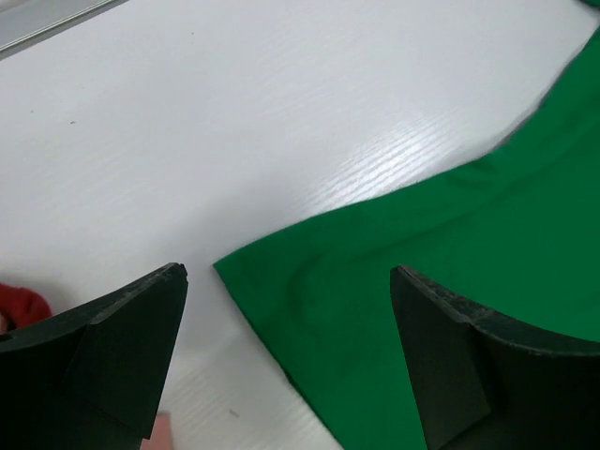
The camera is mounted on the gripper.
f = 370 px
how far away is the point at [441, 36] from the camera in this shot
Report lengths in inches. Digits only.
10.4
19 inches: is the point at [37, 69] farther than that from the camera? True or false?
false
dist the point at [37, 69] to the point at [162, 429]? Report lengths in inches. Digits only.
8.5
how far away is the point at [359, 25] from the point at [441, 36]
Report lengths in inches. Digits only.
2.4
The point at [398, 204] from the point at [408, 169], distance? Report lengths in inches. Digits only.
1.1
